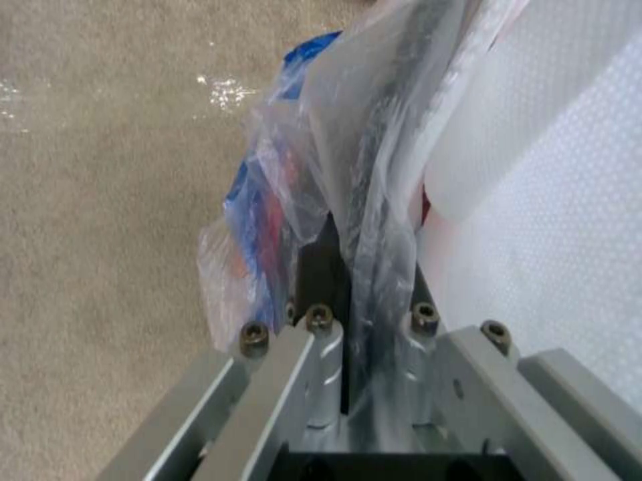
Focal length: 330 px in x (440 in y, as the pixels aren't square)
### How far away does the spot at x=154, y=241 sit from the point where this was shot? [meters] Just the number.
0.394

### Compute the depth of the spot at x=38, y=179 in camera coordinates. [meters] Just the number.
0.348

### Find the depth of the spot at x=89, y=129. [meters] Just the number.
0.369

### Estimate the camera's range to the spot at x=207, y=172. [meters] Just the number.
0.421

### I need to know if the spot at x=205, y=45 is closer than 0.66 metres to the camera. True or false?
true

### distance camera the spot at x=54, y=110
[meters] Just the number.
0.355

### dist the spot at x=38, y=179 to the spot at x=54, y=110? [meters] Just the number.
0.059

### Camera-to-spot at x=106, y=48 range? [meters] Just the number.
0.377

